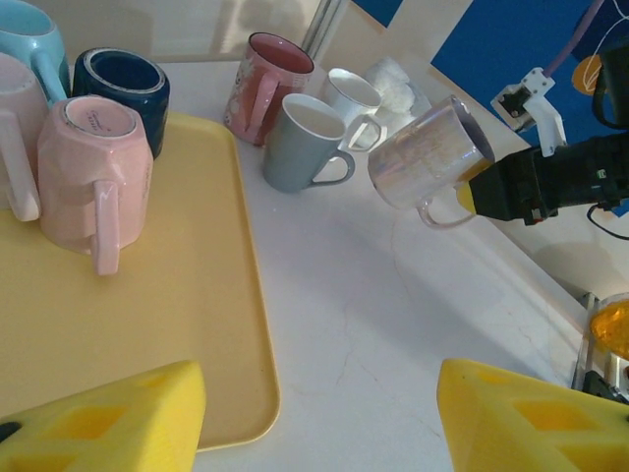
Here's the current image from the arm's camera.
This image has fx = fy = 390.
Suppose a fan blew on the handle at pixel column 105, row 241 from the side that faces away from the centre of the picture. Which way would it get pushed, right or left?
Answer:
Right.
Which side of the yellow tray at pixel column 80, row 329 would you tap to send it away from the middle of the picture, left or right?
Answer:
Right.
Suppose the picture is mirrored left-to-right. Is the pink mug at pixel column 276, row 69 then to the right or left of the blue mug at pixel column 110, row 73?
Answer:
Left.
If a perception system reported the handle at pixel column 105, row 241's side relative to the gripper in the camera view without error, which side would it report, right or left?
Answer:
Left.
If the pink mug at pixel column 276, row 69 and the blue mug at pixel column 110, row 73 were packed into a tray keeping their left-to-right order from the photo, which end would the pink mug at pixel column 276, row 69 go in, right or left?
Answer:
Right.
